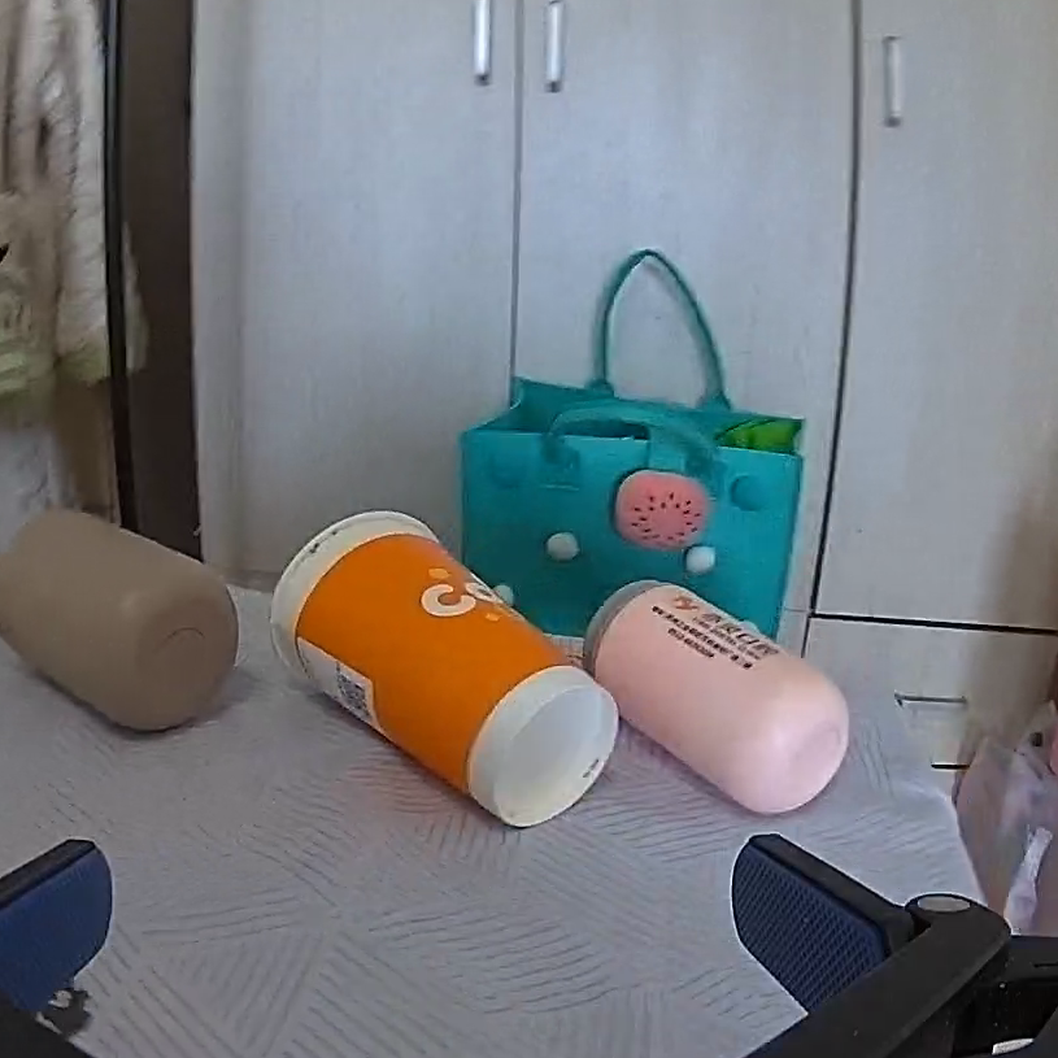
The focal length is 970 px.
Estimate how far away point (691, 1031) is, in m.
0.251
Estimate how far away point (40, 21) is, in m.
0.804
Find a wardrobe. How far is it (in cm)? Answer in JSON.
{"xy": [778, 7], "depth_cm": 79.3}
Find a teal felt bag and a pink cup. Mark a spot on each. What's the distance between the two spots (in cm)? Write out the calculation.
Teal felt bag: pixel (590, 488), depth: about 81.2 cm
Pink cup: pixel (691, 675), depth: about 36.1 cm
Offset across the image: about 14.5 cm
Depth offset = 81.2 - 36.1 = 45.1 cm
Straight-line distance = sqrt(offset across the image^2 + depth offset^2) = sqrt(14.5^2 + 45.1^2) = 47.4 cm
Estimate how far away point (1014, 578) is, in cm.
97.8
